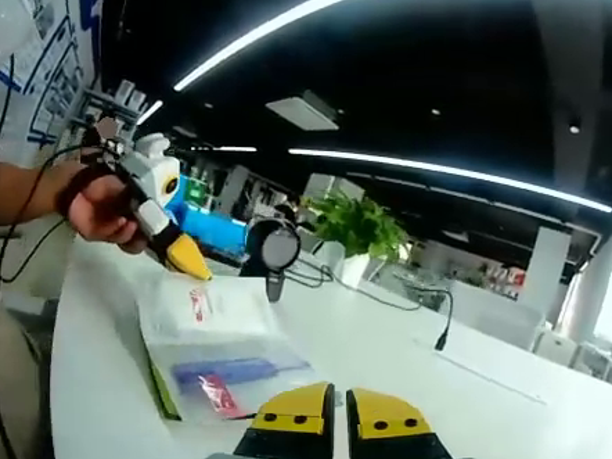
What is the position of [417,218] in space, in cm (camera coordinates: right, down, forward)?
(202.2, -21.6, 508.9)

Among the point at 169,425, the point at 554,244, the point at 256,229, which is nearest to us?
the point at 169,425

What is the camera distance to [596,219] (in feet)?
9.62

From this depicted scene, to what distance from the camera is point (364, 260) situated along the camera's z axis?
1023 mm

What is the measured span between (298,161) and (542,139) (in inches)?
160.50

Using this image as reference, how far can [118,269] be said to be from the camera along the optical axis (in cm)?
34.6

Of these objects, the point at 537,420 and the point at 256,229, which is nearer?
the point at 537,420

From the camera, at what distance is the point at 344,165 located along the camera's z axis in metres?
5.25

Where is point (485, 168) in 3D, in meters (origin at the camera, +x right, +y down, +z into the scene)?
(2.499, -0.909, 3.543)

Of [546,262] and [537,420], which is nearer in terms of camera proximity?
[537,420]

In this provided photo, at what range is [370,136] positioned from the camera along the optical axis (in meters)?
4.36

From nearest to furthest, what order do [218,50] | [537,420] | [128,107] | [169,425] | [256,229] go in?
1. [169,425]
2. [537,420]
3. [256,229]
4. [218,50]
5. [128,107]

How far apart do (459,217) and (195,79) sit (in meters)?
5.25

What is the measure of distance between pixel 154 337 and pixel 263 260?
0.28 meters

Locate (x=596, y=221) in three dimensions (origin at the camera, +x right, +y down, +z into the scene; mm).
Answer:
(4540, -223, 2947)

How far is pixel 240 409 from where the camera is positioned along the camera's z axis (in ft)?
0.56

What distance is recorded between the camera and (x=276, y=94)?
425.5 centimetres

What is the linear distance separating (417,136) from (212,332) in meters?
4.10

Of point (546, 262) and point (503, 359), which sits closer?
point (503, 359)

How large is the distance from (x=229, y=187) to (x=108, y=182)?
5540mm

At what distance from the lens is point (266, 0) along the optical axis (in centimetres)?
233.2

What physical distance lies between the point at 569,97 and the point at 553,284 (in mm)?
3662

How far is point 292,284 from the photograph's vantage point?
2.236 ft
